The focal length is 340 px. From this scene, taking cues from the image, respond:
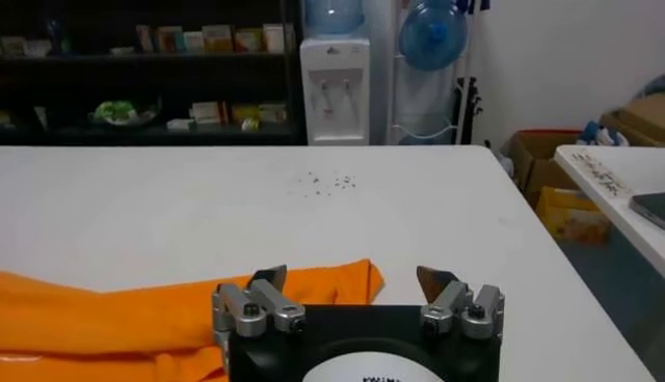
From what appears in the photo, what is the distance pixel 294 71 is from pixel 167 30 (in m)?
0.68

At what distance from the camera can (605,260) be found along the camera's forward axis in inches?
58.88

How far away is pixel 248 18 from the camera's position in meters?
1.75

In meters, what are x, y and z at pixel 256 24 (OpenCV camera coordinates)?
(-0.417, -0.873, 1.759)

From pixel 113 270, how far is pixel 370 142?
1715mm

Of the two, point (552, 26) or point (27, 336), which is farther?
point (552, 26)

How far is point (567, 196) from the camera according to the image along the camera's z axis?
1623 millimetres

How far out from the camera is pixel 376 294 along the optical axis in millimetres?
381

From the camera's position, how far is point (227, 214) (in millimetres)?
529

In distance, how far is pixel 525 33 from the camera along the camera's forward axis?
1688 millimetres

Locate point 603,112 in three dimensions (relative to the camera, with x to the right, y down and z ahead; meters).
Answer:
(1.469, -0.439, 1.855)

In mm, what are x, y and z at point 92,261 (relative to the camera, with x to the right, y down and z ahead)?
(-324, 91, 449)

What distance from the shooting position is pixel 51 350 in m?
0.33

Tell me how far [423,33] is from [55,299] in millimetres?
1371

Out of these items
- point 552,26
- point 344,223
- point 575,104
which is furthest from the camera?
point 575,104

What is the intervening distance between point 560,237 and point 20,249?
194.9cm

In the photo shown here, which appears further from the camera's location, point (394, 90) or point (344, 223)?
point (394, 90)

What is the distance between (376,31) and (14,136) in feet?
6.76

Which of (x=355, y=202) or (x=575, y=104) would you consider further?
(x=575, y=104)

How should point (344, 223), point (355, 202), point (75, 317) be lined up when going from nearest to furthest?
point (75, 317) < point (344, 223) < point (355, 202)

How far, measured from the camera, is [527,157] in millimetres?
1716

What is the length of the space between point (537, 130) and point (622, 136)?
39.2cm

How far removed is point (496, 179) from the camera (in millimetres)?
584
